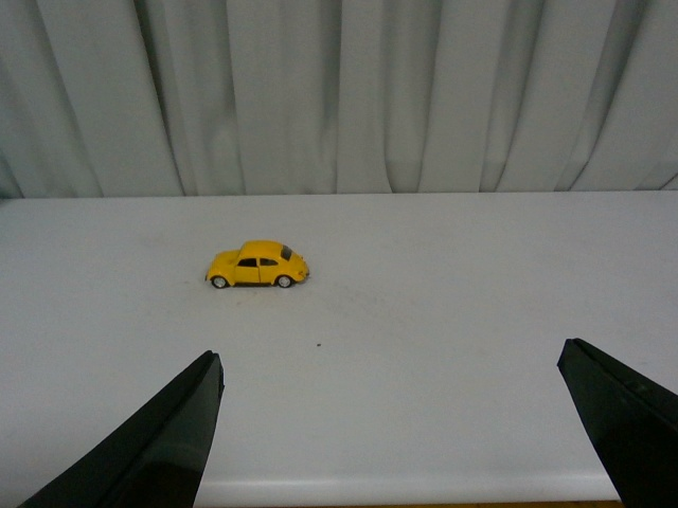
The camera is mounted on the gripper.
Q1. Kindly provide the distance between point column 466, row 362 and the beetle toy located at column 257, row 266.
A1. 24.0 cm

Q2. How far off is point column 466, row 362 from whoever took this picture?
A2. 40.7 cm

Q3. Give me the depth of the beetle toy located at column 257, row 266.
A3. 46.8 cm

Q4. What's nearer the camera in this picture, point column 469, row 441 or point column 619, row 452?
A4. Point column 619, row 452

